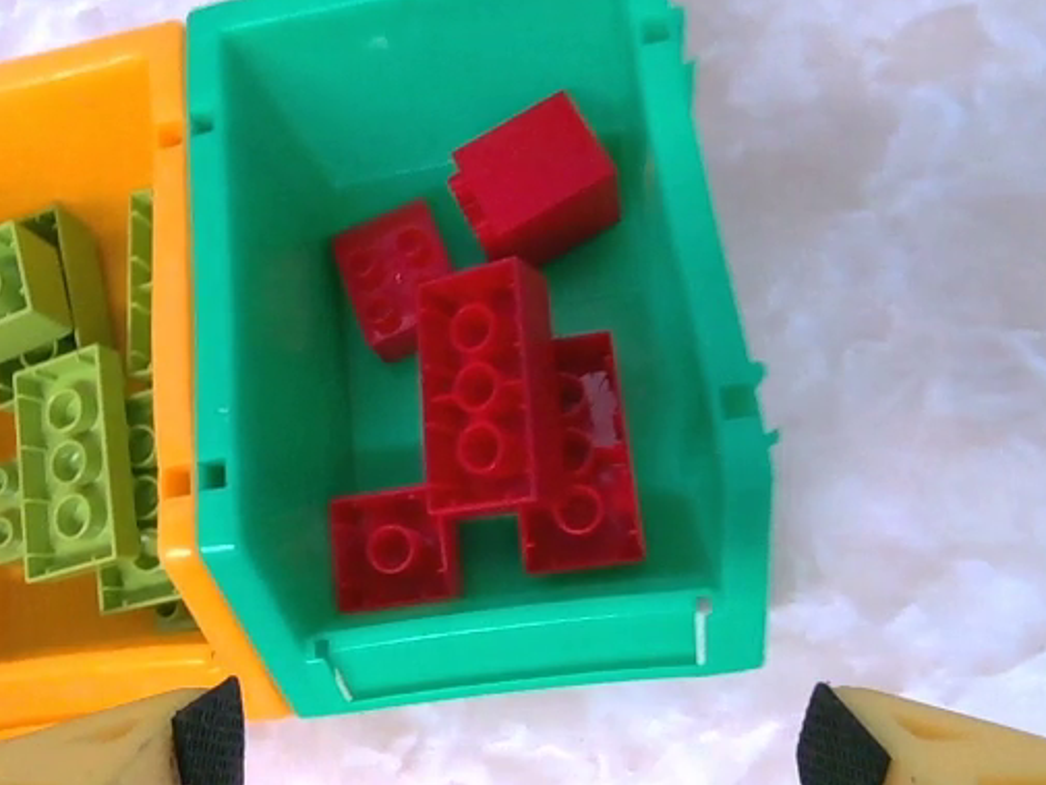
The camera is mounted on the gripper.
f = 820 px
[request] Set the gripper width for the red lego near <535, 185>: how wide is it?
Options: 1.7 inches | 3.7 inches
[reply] 1.7 inches
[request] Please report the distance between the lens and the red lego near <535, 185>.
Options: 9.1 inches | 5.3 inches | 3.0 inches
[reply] 9.1 inches
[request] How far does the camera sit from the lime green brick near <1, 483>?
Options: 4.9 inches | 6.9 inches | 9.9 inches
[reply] 9.9 inches
